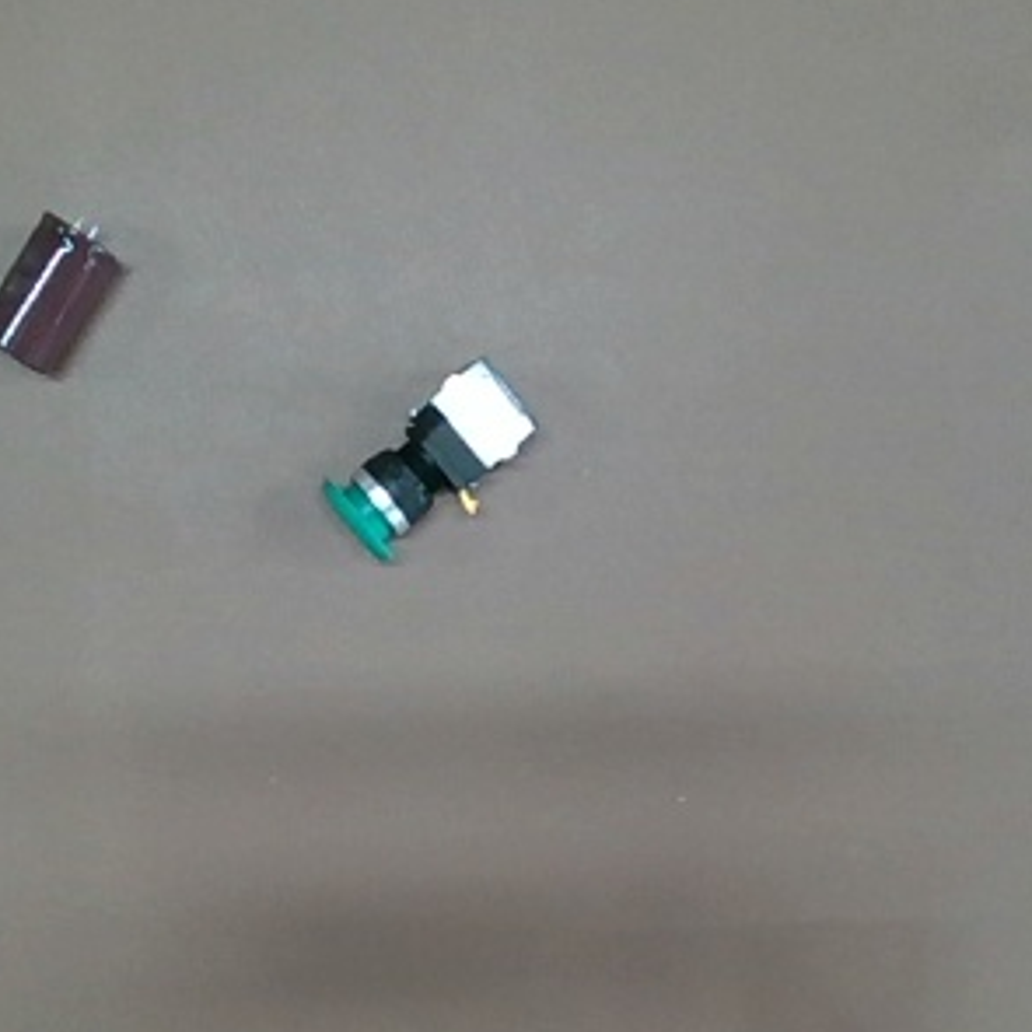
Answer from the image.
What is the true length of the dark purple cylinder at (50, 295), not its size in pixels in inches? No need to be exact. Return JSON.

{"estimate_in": 2}

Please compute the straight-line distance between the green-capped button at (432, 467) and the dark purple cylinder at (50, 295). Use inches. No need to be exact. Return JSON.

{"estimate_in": 6}

